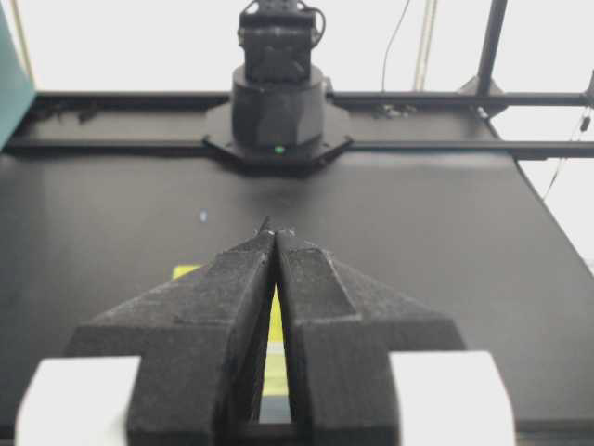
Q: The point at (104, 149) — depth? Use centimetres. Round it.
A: 80 centimetres
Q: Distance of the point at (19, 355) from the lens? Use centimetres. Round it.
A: 48 centimetres
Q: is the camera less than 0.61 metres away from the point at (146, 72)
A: no
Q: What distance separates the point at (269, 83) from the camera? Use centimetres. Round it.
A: 71 centimetres
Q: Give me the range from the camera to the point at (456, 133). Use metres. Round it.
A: 0.86 metres
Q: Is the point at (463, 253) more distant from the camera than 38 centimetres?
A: yes
